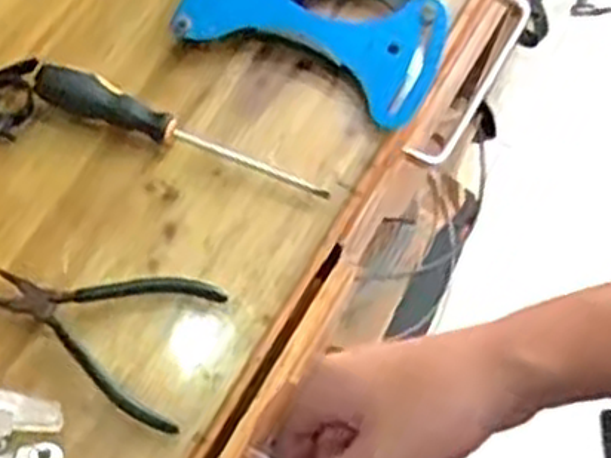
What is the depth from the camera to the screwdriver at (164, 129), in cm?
70.9
